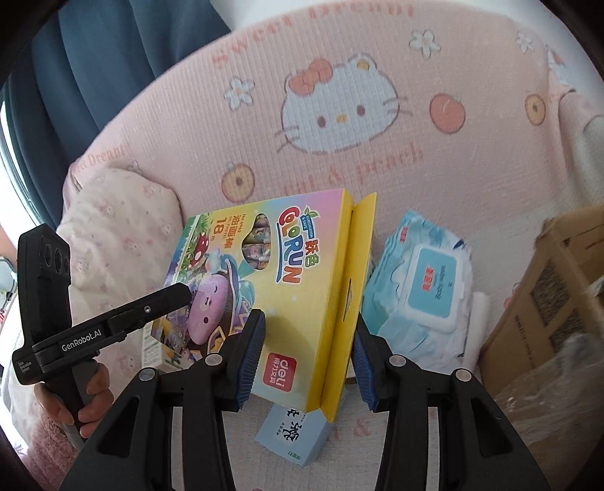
Order the spot at (180, 260) and the spot at (389, 408) by distance to the camera: which is closest?
The spot at (389, 408)
So which is further, the spot at (129, 244) or the spot at (265, 350)?
The spot at (129, 244)
I'd like the distance from the camera to the spot at (279, 359). Answer in mm.
About 110 mm
Estimate, in the real 3D scene, the distance from the spot at (288, 323) to the spot at (129, 244). Answer in mm.
About 364 mm
Need to know if the spot at (396, 366) is further from the camera than the spot at (288, 323). Yes or no?
No
What distance is there between the spot at (279, 359) and the spot at (180, 260) (mm)?
About 148 mm
